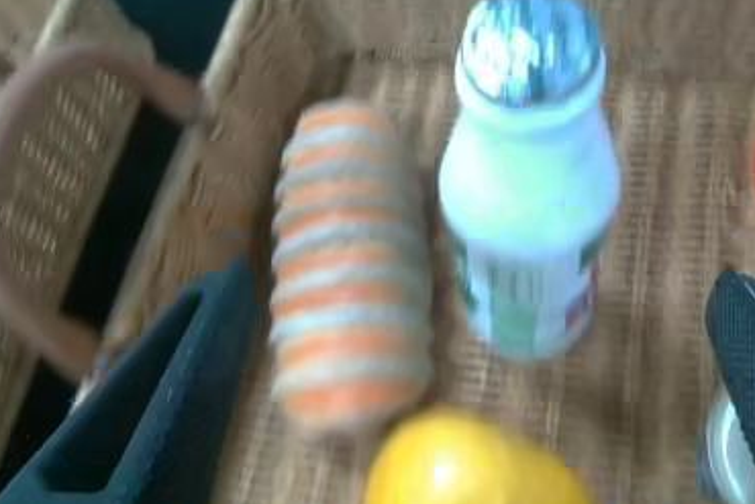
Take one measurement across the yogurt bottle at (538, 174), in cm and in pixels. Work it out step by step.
Real span ≈ 4.8 cm
Opposite edges: (439, 174), (619, 174)
Span in the image = 619 − 439 = 180 px
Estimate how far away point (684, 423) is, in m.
0.25
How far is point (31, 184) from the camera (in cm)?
28.8
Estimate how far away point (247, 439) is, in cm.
27.5
